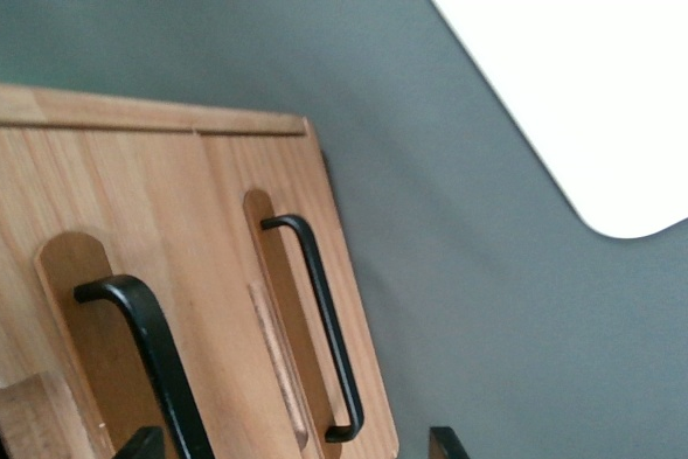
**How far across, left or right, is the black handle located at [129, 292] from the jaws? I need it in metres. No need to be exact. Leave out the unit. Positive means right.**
-0.06

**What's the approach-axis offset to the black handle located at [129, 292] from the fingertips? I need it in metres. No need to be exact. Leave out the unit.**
0.01

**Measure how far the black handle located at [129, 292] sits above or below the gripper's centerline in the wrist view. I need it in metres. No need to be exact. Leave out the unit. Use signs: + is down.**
-0.05

